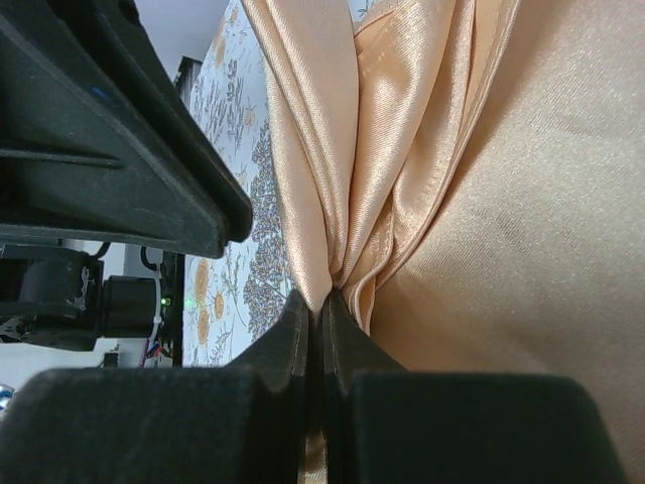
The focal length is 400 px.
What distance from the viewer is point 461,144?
0.119 metres

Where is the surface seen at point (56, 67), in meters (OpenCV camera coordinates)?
(-0.065, -0.044, 0.095)

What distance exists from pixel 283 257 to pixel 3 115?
13.1 centimetres

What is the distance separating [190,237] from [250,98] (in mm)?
211

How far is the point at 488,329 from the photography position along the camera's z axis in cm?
10.6

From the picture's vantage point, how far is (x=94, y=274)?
37.4cm

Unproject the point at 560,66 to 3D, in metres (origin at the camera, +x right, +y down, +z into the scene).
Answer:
(0.059, -0.045, 0.097)

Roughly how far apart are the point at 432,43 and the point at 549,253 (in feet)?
0.249

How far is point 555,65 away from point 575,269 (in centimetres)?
5.1

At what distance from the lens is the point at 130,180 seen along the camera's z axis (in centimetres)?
10.8

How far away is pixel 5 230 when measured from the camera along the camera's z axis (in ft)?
0.368

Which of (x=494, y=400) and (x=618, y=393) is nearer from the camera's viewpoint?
(x=494, y=400)

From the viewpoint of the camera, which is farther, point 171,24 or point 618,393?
point 171,24

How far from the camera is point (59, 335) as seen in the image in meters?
0.340

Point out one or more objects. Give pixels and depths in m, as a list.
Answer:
- napkin (484, 201): 0.111 m

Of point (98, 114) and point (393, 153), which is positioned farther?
point (393, 153)

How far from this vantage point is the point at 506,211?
0.105 m

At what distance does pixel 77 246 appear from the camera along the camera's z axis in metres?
0.373
